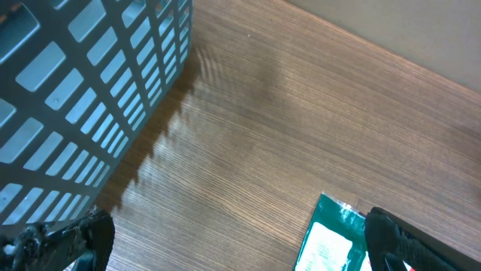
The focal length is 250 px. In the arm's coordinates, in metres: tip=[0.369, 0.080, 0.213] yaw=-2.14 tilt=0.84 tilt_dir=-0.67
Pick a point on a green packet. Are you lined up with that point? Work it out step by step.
Green packet: at (333, 248)
Spot straight below the gripper: (220, 228)
Gap right in the picture ~ 0.141 m
Gap up in the picture ~ -0.022 m
Picture right, in the arm's axes = (cos(yaw), sin(yaw)) = (cos(-2.14), sin(-2.14)) = (-0.539, -0.842)
Picture up, in the arm's axes = (-sin(yaw), cos(yaw)) = (0.842, -0.539)
Move = gap right * picture right + gap up * picture up = 0.141 * (-0.539, -0.842) + (-0.022) * (0.842, -0.539) = (-0.095, -0.107) m
New position = tip + move = (0.369, 0.080) + (-0.095, -0.107) = (0.274, -0.027) m
Length of the move = sqrt((-0.095)**2 + (-0.107)**2) = 0.143 m
Lined up (within 0.02 m)? 0.143 >= 0.02, so no
